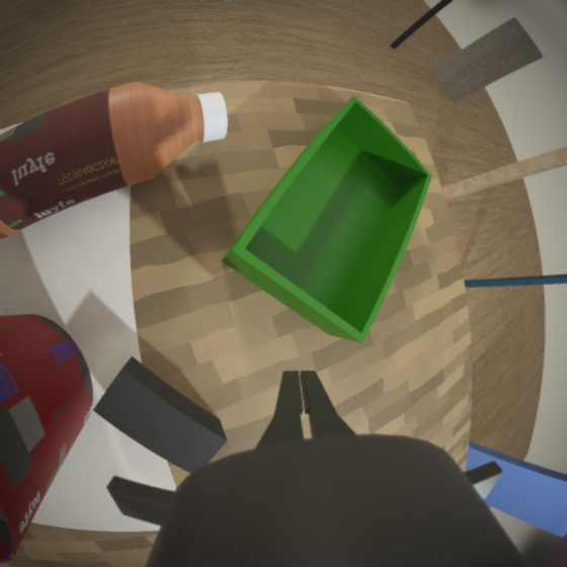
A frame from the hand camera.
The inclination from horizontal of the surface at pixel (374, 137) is 90°.
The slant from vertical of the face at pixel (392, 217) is 1°.
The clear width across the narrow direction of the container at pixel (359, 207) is 8.2 centimetres.
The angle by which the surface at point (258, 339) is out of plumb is 90°.
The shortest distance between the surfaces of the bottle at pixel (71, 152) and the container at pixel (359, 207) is 4.3 centimetres.
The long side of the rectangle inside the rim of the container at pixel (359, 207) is 14.2 centimetres.
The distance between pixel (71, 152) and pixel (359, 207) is 19.3 centimetres.
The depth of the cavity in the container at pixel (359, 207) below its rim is 3.6 centimetres.
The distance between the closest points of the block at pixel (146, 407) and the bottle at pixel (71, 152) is 9.1 centimetres.
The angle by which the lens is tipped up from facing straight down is 21°.
